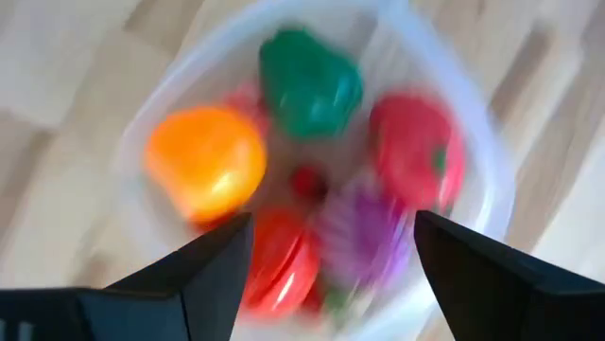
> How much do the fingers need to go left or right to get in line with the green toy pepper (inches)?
left: 0.4 in
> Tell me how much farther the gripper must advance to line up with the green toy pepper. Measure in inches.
2.0 in
